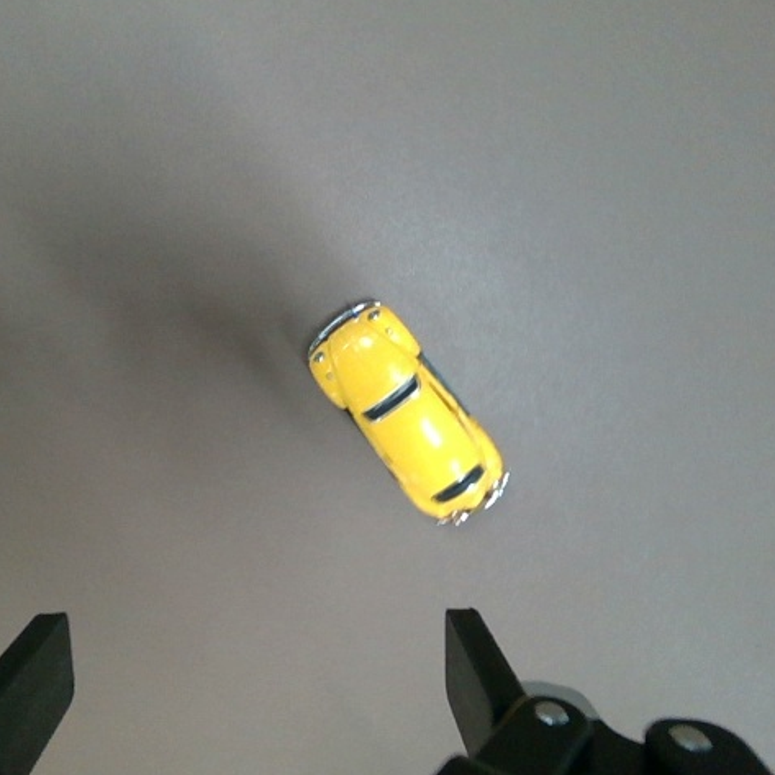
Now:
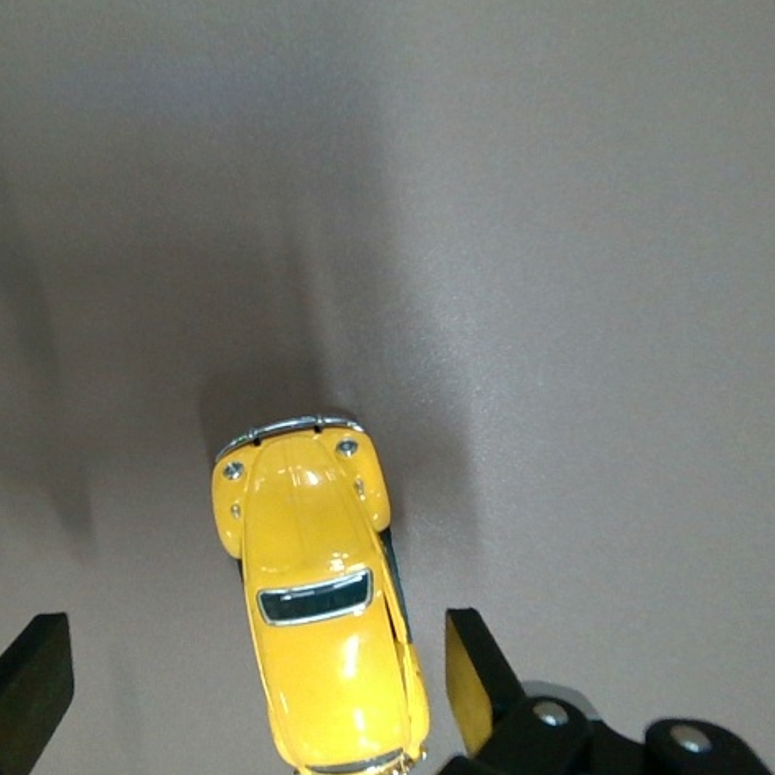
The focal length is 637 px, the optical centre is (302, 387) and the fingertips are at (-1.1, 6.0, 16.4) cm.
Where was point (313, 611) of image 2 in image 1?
[391, 406]
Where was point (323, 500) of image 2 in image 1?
[375, 350]
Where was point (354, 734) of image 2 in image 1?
[448, 466]
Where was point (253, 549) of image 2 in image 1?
[348, 392]
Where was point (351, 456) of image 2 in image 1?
[378, 318]
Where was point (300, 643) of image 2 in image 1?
[393, 426]
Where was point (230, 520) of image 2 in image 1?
[329, 384]
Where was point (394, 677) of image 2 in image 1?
[456, 427]
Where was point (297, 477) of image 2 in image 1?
[355, 345]
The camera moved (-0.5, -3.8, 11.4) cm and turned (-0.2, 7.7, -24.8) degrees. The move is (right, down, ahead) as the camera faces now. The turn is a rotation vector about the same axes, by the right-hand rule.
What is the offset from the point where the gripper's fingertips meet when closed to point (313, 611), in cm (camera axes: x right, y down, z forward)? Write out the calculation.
Same point in image 1: (391, 406)
Lens distortion: small
With the camera's turn undone = (391, 406) rotated by (0.2, -7.7, 24.8) degrees = (292, 421)
Disparity in y = 421 - 611 = -190 px
Pixels from centre = 421 - 387 = 34 px
Depth = (focal length × move down - pixels from centre × move ahead) / disparity = (637 × (-3.8) - 34 × 11.4) / (-190) = (-2420.6 - 387.6) / (-190) = -2808.2 / (-190) = 14.8 cm
Right of the camera = (x - centre x) × depth / focal length = (313 - 302) × 14.8 / 637 = 0.3 cm
Down from the camera = (y - centre y) × depth / focal length = (611 - 387) × 14.8 / 637 = 5.2 cm
From the fingertips = (right, down, depth) - fingertips = (0.3, 5.2, 14.8) - (-1.1, 6.0, 16.4) = (1.4, -0.8, -1.6) cm
If I closed now, would that point be between the fingertips? yes
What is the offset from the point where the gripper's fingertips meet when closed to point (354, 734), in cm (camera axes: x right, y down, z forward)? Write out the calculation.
Same point in image 1: (448, 466)
Lens distortion: small
With the camera's turn undone = (448, 466) rotated by (0.2, -7.7, 24.8) degrees = (318, 497)
Disparity in y = 497 - 734 = -237 px
Pixels from centre = 497 - 387 = 110 px
Depth = (focal length × move down - pixels from centre × move ahead) / disparity = (637 × (-3.8) - 110 × 11.4) / (-237) = (-2420.6 - 1254) / (-237) = -3674.6 / (-237) = 15.5 cm
Right of the camera = (x - centre x) × depth / focal length = (354 - 302) × 15.5 / 637 = 1.3 cm
Down from the camera = (y - centre y) × depth / focal length = (734 - 387) × 15.5 / 637 = 8.4 cm
From the fingertips = (right, down, depth) - fingertips = (1.3, 8.4, 15.5) - (-1.1, 6.0, 16.4) = (2.4, 2.4, -0.9) cm
If I closed now, would that point be between the fingertips? no
